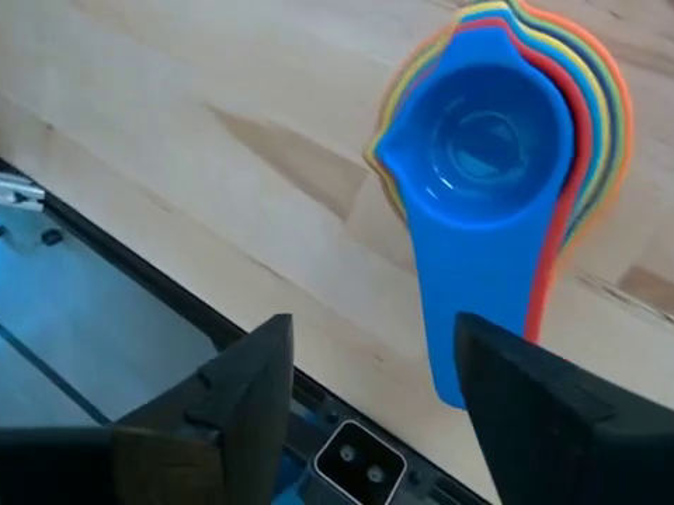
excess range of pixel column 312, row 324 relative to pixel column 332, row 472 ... 0.042 meters.
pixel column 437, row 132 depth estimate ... 0.158 meters.
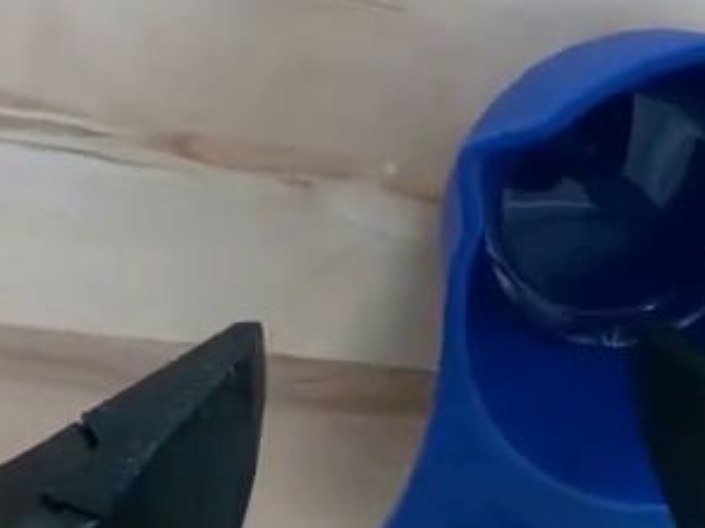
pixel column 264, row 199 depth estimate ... 0.149 meters.
